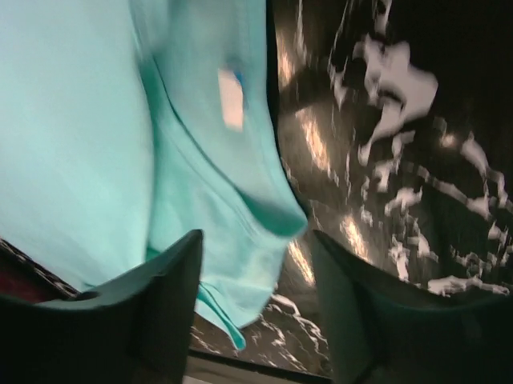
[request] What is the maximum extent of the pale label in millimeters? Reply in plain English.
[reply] About 33 millimetres, I think.
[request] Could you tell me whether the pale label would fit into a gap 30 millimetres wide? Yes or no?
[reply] Yes
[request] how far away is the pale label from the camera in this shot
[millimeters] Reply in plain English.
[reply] Looks like 165 millimetres.
